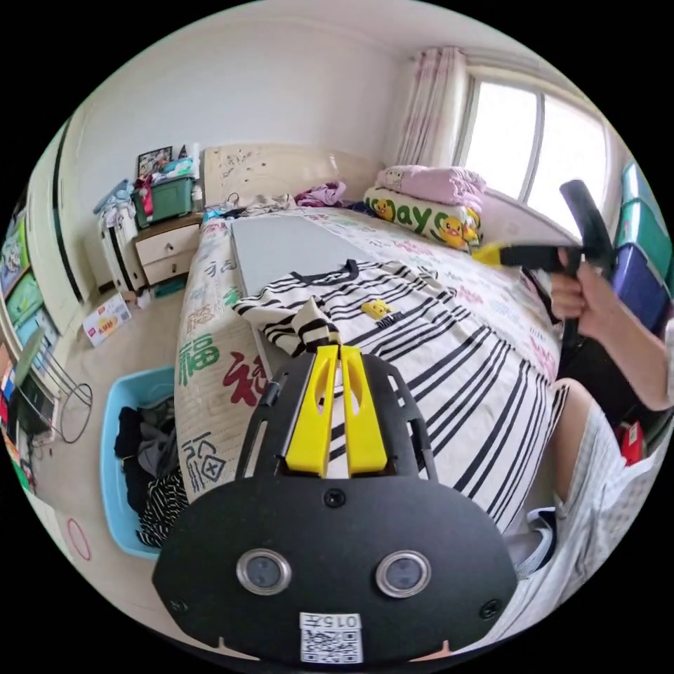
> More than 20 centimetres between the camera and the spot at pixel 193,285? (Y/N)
Y.
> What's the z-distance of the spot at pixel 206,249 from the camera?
I'd estimate 68.4 centimetres.
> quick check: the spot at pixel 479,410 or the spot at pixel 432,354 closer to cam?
The spot at pixel 479,410.
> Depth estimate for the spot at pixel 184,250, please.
I'd estimate 108.3 centimetres.
